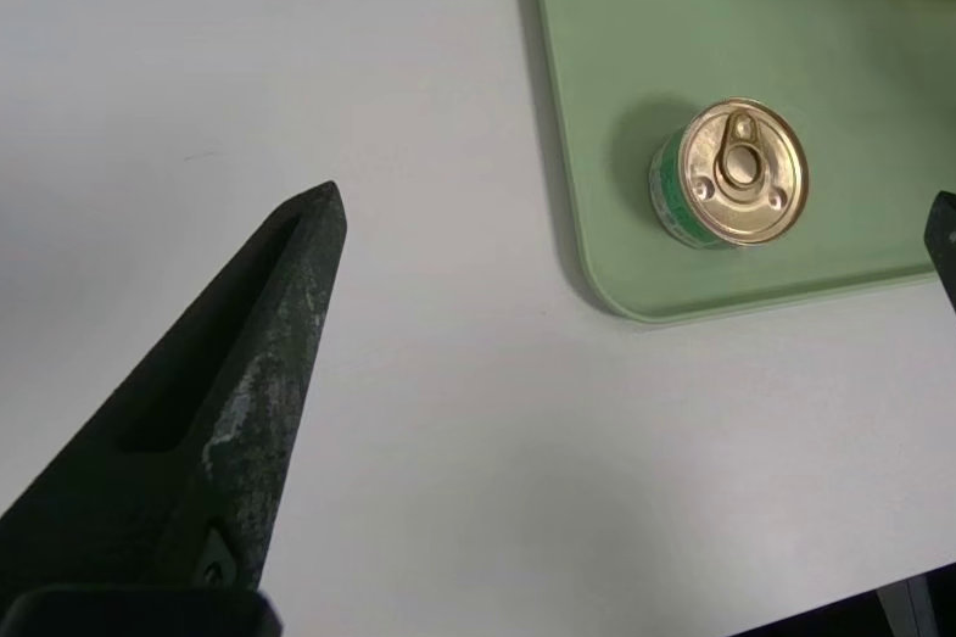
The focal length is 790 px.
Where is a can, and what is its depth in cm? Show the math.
Position in the image: (730, 174)
Edge pixels: (652, 185), (804, 163)
Apparent size = sqrt((804 - 652)^2 + (185 - 163)^2) = 154 px
Physical size ≈ 7.0 cm
Depth = focal length * physical size / apparent size = 790 * 7.0 / 154 = 35.9 cm
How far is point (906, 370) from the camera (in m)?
0.40
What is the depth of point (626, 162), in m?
0.36
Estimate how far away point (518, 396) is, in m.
0.33
